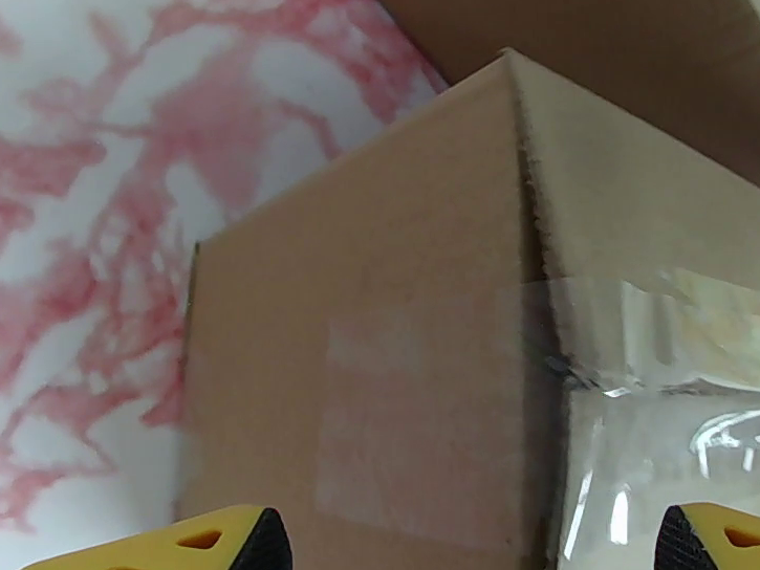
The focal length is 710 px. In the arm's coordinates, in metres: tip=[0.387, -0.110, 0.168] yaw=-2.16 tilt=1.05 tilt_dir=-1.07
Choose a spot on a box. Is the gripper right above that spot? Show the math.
Box: at (362, 324)
Where the gripper would land: (132, 478)
Offset right in the image ~ 0.019 m
Offset up in the image ~ 0.039 m
Image right, in the arm's axes = (cos(yaw), sin(yaw)) = (cos(-2.16), sin(-2.16)) = (-0.556, -0.831)
Image up, in the arm's axes = (-sin(yaw), cos(yaw)) = (0.831, -0.556)
Move = offset right * image right + offset up * image up = 0.019 * (-0.556, -0.831) + 0.039 * (0.831, -0.556) = (0.022, -0.037) m
New position = tip + move = (0.387, -0.110) + (0.022, -0.037) = (0.409, -0.147) m
Distance to move = sqrt(0.022**2 + (-0.037)**2) = 0.043 m
Lined up (within 0.02 m)? 0.043 >= 0.02, so no
